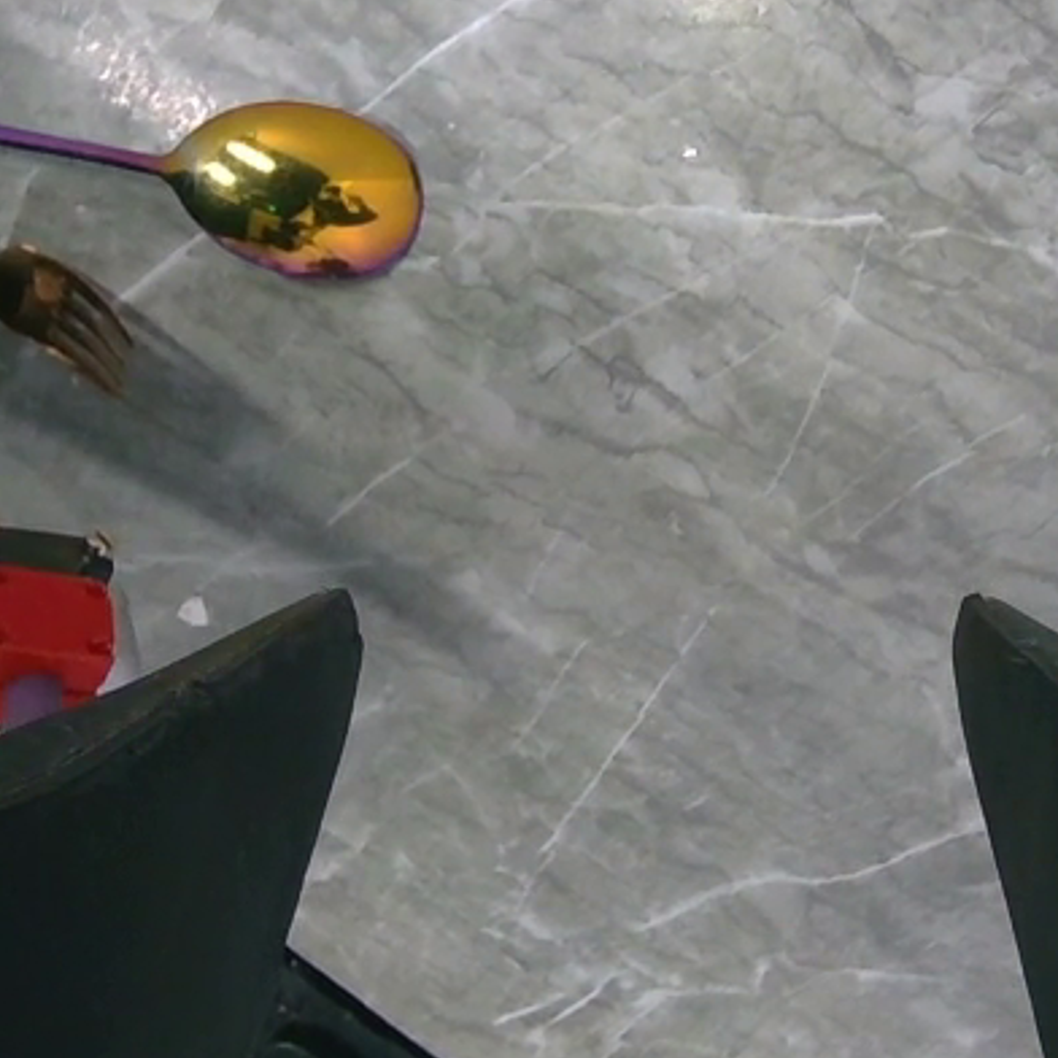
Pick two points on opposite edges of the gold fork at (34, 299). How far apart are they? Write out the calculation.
Physical span: about 2.2 cm
Endpoints: (14, 331), (59, 263)
Apparent span = sqrt((59 - 14)^2 + (331 - 263)^2) = 82 px
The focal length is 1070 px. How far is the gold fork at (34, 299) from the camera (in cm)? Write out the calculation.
Depth = focal length * physical span / apparent span = 1070 * 2.2 / 82 = 28.7 cm
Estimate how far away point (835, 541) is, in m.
0.258
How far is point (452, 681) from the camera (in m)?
0.283
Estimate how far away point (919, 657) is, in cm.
26.2
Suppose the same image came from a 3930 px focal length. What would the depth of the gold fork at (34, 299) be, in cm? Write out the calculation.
Depth = focal length * physical span / apparent span = 3930 * 2.2 / 82 = 105.4 cm
